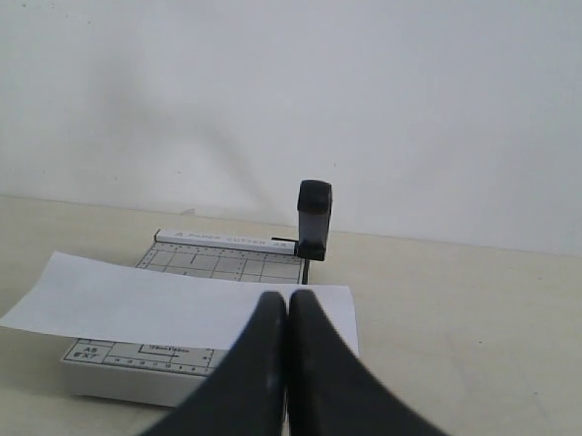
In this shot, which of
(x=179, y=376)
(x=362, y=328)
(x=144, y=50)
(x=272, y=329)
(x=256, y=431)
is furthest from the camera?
(x=144, y=50)

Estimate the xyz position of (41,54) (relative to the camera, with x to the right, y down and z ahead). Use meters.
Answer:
(-0.330, -0.217, 0.638)

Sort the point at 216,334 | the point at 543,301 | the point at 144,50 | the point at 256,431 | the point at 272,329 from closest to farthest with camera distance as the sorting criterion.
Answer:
the point at 256,431 < the point at 272,329 < the point at 216,334 < the point at 543,301 < the point at 144,50

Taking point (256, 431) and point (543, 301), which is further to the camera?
point (543, 301)

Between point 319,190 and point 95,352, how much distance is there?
247mm

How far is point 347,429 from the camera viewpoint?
0.065 metres

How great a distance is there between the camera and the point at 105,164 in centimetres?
70.0

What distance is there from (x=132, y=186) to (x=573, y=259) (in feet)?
2.056

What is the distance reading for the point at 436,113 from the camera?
1.999 feet

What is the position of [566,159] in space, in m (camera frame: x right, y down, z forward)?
(0.349, -0.074, 0.616)

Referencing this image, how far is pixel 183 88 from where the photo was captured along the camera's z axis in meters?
0.635

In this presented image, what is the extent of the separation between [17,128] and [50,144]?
51mm

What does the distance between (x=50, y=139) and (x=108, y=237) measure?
17.8 cm

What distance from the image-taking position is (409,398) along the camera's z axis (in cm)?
41.9

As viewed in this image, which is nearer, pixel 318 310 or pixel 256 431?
pixel 256 431

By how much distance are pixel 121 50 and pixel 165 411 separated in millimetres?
453

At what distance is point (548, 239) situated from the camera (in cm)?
66.8

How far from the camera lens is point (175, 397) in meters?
0.385

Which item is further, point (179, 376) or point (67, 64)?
point (67, 64)

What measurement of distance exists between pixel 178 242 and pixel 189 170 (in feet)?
0.515

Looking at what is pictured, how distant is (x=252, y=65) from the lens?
2.002 ft

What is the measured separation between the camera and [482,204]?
657 millimetres

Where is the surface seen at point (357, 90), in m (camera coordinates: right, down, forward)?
(0.084, -0.162, 0.608)
